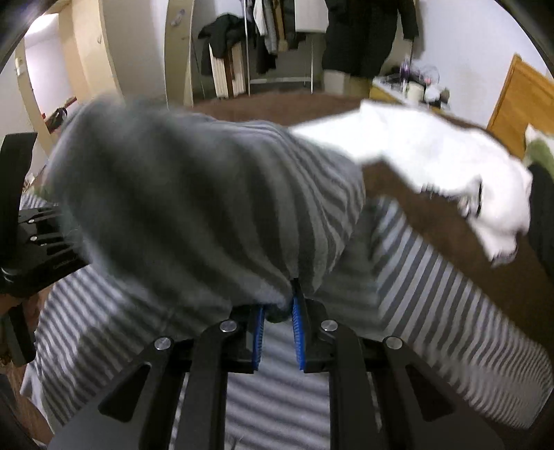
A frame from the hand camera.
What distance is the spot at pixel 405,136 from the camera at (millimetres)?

Somewhere near 295 mm.

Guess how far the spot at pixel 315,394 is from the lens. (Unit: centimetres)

Its depth is about 12.9 cm.

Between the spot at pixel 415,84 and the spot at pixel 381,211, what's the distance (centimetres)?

Roughly 110.3 cm in a straight line.

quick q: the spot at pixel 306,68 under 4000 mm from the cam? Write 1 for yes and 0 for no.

1

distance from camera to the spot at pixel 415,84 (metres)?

0.752 m, roughly.

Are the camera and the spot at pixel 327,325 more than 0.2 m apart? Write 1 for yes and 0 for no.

0

